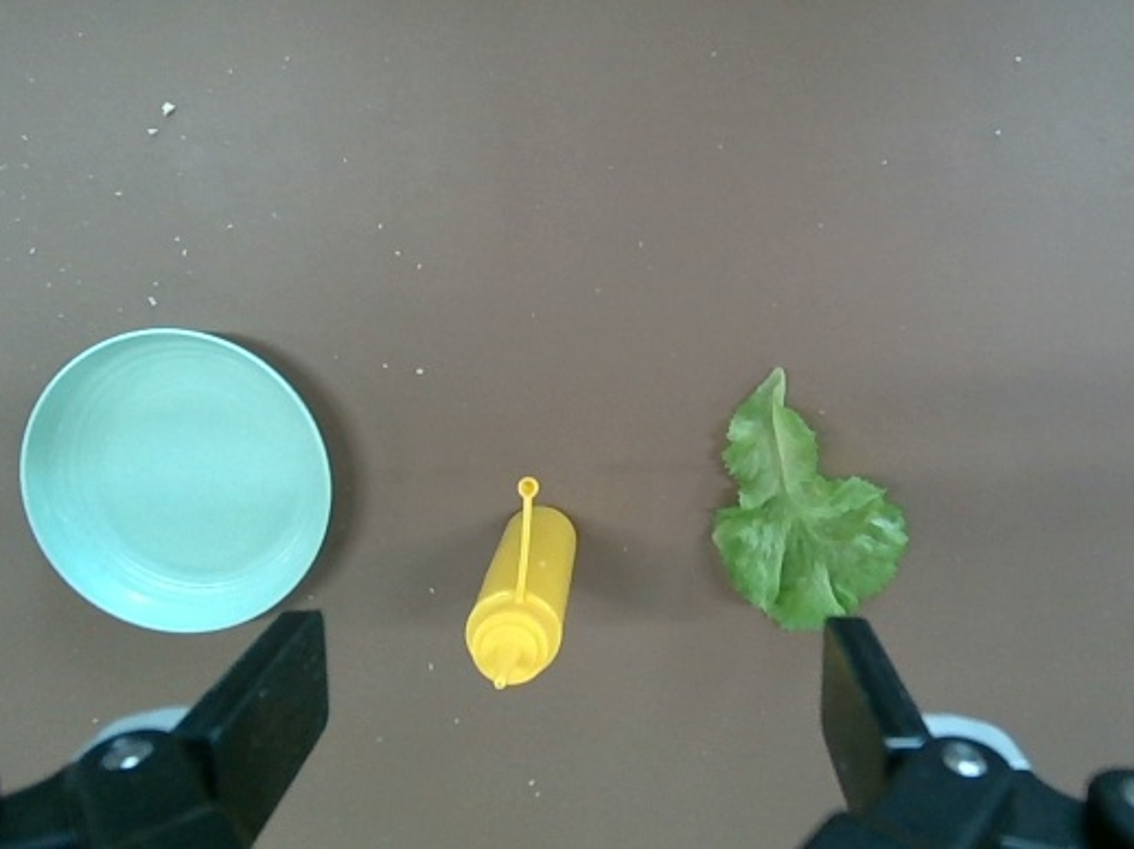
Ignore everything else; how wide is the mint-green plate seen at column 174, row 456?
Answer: Roughly 19.5 centimeters.
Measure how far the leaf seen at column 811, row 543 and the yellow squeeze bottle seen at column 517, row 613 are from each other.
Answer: Roughly 21.9 centimeters.
